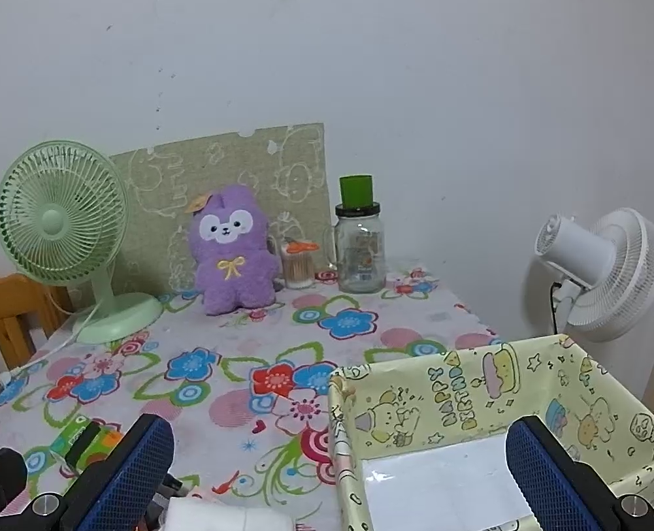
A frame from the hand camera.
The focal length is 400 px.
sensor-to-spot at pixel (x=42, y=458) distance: 0.310 m
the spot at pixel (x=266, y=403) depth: 0.393 m
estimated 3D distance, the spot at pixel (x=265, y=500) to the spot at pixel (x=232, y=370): 0.206 m
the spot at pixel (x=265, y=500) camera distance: 0.272 m
